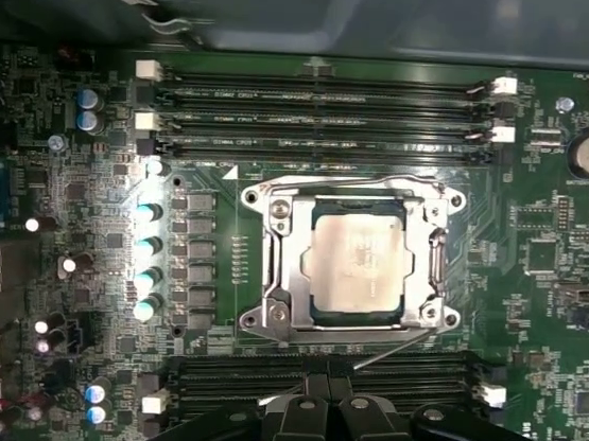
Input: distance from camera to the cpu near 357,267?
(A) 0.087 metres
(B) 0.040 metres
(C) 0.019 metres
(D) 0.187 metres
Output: (D)
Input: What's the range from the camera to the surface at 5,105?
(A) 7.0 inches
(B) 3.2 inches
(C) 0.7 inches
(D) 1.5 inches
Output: (A)
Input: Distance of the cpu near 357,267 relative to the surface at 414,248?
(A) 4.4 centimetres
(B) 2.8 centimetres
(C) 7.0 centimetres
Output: (B)
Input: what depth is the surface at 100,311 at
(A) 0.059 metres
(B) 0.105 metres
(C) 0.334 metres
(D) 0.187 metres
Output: (D)
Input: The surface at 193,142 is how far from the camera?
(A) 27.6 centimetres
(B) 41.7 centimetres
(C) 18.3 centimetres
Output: (C)
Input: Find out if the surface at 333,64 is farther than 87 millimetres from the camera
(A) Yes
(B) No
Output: (A)
